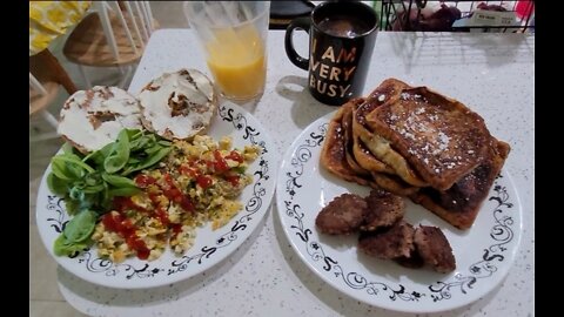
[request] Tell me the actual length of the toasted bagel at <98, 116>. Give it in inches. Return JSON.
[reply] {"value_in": 4}
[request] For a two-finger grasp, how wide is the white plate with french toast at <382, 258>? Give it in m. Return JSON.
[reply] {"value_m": 0.25}
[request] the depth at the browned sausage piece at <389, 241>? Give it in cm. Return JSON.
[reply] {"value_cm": 56}
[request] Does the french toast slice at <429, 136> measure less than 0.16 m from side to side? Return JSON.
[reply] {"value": true}
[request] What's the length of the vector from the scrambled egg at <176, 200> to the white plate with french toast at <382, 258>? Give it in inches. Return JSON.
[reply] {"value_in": 9}
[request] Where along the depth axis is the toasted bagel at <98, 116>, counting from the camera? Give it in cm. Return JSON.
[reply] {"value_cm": 69}
